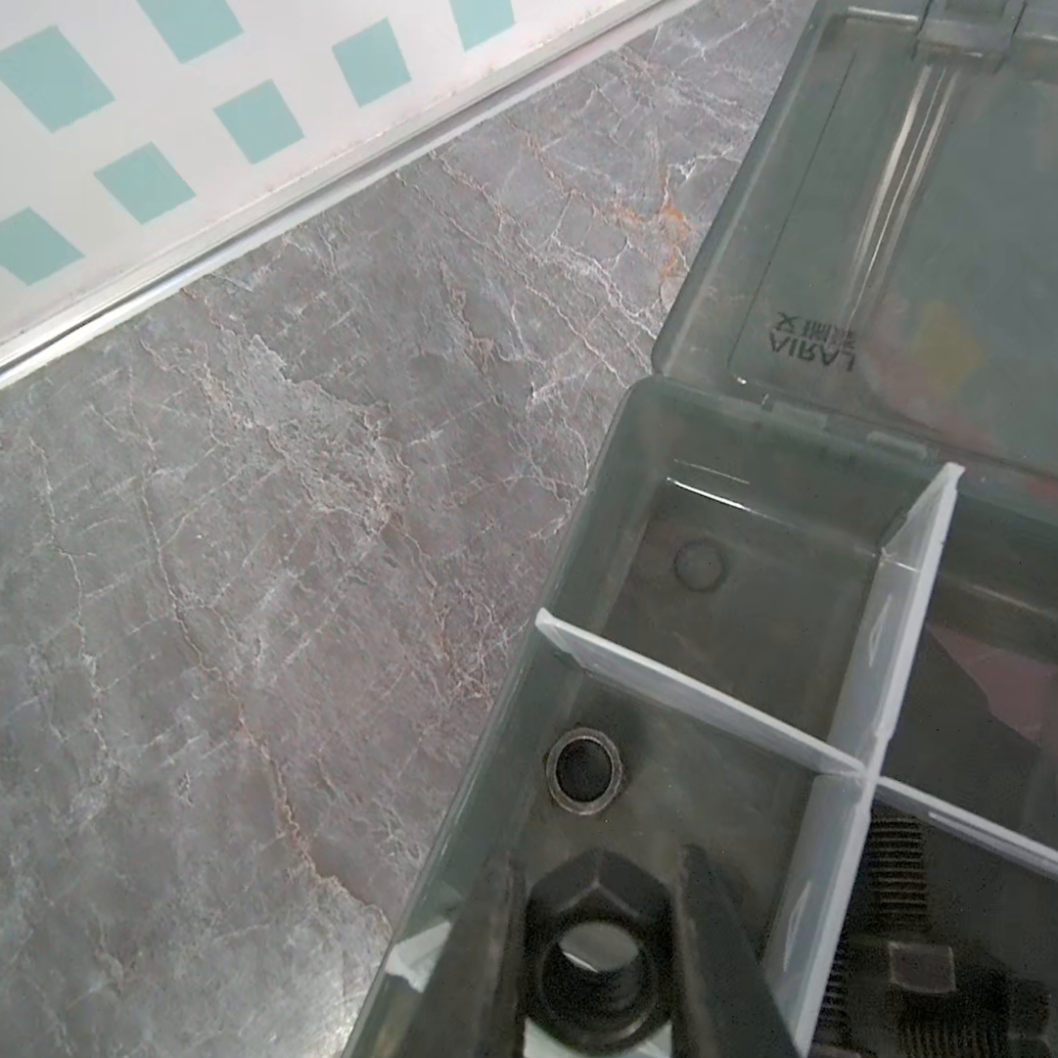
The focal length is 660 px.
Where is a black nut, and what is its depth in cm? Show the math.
Location: (584, 1014)
Opposite edges: (528, 952), (671, 950)
Size in the image = √((671 − 528)² + (952 − 950)²) = 143 px
Actual size ≈ 1.7 cm
Depth = focal length × actual size ÷ size in the image = 660 × 1.7 ÷ 143 = 7.8 cm
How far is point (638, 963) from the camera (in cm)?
8.8
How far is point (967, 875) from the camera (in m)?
0.162
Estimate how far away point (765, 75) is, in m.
0.261
